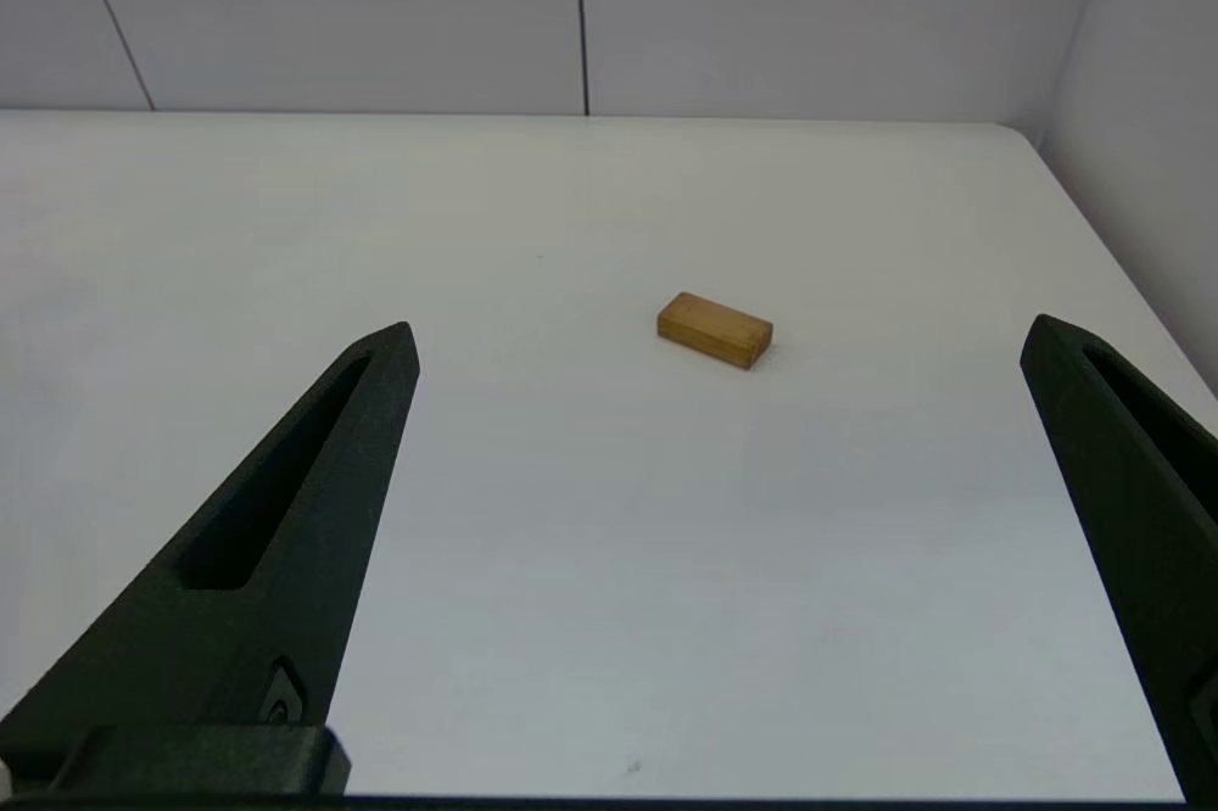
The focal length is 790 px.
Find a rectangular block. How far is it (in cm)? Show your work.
Pixel: (716, 329)
Edge pixels: (663, 309), (766, 350)
Span in the image = sqrt((766 - 663)**2 + (350 - 309)**2) = 111 px
Real span ~ 6.4 cm
Depth = focal length * real span / span in the image = 790 * 6.4 / 111 = 45.5 cm
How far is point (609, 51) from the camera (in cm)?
64.4
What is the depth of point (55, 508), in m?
0.356
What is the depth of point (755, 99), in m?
0.667
